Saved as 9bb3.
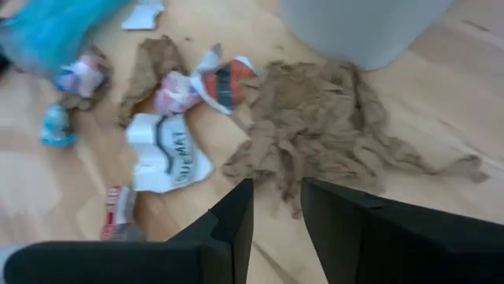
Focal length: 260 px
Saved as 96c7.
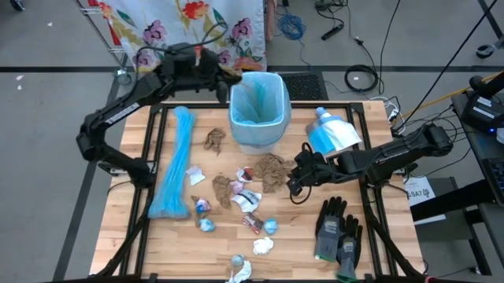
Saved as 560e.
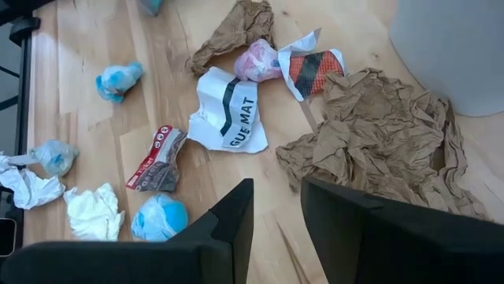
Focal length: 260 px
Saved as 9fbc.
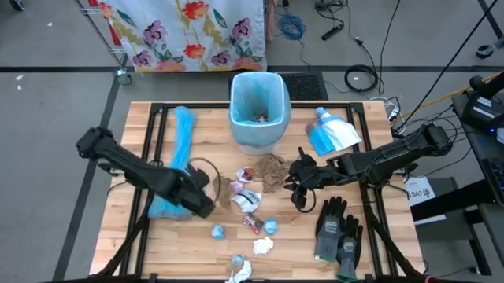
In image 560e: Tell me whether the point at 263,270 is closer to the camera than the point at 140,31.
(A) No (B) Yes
(B) Yes

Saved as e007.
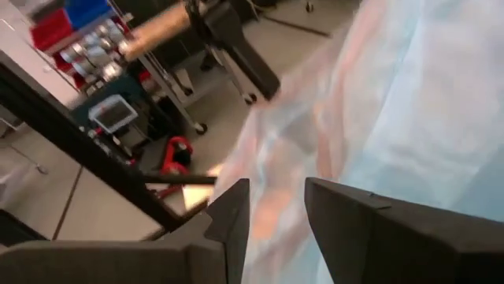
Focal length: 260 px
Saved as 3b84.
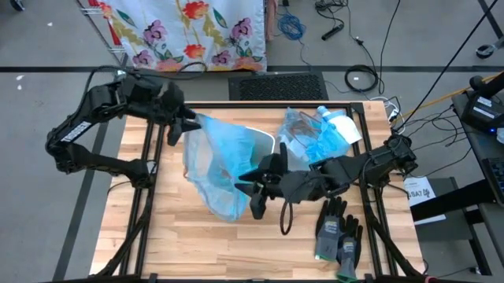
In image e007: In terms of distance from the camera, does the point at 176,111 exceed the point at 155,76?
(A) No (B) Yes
(B) Yes

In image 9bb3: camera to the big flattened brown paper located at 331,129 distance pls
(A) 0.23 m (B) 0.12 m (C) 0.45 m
(A) 0.23 m

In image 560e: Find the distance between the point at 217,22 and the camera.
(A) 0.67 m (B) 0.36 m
(B) 0.36 m

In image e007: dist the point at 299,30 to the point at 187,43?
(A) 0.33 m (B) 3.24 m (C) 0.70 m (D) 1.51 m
(D) 1.51 m

